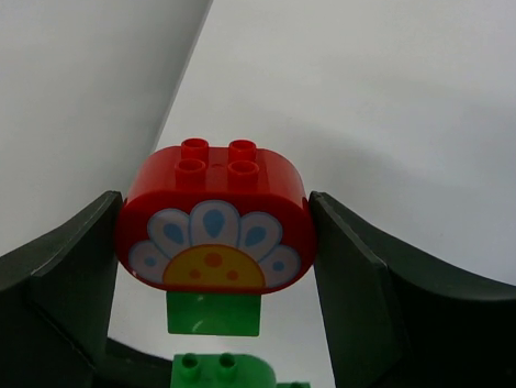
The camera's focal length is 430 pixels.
> gripper aperture needed for the red lego near <214, 220>?
1. 3 centimetres
2. 6 centimetres
2.
> Which is the more distant of the green lego near <200, 375> and the red lego near <214, 220>?
1. the red lego
2. the green lego
2.
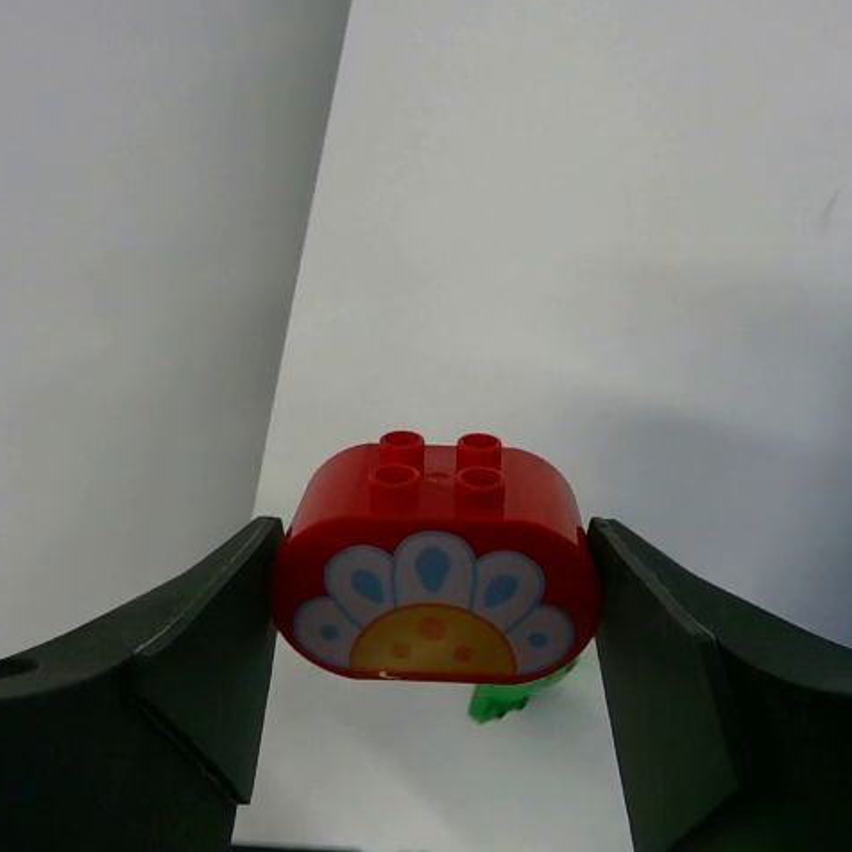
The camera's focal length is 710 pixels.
> Which is the more distant of the small green lego near <494, 700> and the red lego near <434, 564>?
1. the red lego
2. the small green lego
2.
